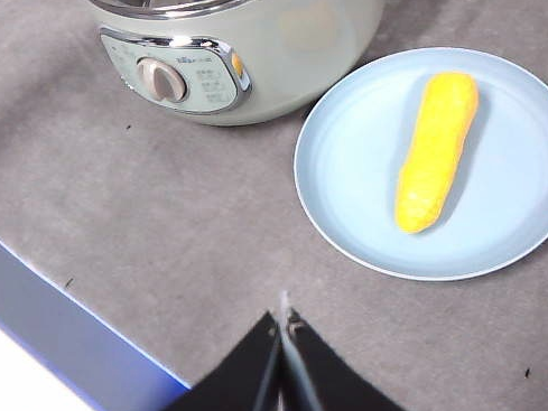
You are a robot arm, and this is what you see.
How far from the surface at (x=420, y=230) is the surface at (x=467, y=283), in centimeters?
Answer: 4.8
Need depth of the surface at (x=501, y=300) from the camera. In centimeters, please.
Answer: 33.0
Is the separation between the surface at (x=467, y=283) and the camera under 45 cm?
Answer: yes
